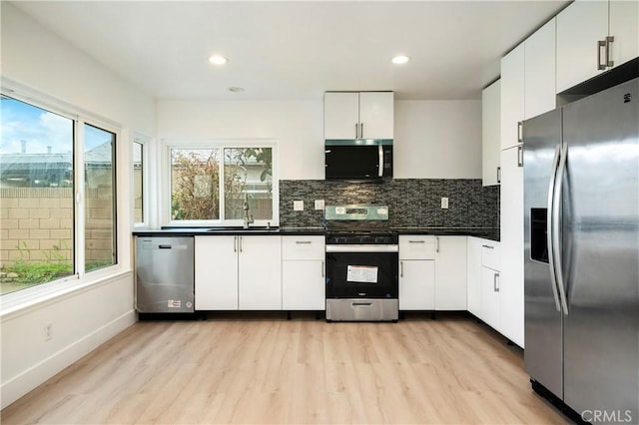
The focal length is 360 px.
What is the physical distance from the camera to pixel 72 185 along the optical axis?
2871 millimetres

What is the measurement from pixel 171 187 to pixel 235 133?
101 cm

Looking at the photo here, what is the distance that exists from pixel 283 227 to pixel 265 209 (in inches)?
13.4

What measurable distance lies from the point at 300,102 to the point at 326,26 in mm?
1803

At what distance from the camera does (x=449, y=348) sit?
2.94m

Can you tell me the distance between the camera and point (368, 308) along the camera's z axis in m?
3.58

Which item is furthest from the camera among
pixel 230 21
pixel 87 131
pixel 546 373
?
pixel 87 131

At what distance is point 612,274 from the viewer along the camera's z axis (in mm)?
1578

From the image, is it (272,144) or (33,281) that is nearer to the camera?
(33,281)

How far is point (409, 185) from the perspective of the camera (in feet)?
13.9

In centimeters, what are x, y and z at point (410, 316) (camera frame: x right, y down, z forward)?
(95, 108, 379)

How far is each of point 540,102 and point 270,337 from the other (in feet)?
9.06

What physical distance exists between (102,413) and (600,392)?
8.21 feet

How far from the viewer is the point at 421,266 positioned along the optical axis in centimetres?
366

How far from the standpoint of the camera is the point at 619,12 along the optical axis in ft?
5.92

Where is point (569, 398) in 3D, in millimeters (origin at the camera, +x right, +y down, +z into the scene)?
(1262, 940, 1841)

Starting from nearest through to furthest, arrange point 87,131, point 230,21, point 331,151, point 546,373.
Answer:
point 546,373, point 230,21, point 87,131, point 331,151

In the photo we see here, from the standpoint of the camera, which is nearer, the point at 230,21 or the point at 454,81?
the point at 230,21

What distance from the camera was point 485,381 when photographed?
2363 mm

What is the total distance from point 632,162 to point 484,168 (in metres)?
2.30

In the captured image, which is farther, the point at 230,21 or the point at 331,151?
the point at 331,151

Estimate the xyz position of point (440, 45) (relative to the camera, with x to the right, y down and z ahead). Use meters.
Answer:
(0.91, -1.25, 2.74)

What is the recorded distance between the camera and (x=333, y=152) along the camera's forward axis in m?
3.84
